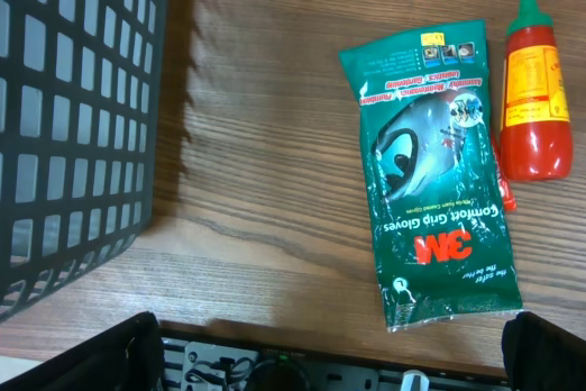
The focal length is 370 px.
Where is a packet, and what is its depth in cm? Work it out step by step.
Pixel: (417, 73)
Opposite edges: (410, 30), (458, 313)
Span in the image = √((458 - 410)² + (313 - 30)²) = 287 px
Physical span ≈ 28.2 cm
Depth = focal length × physical span / span in the image = 370 × 28.2 / 287 = 36.4 cm
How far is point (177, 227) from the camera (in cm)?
38.8
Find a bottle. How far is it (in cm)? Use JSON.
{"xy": [536, 134], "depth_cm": 32.4}
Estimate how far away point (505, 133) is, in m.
0.344
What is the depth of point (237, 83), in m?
0.378
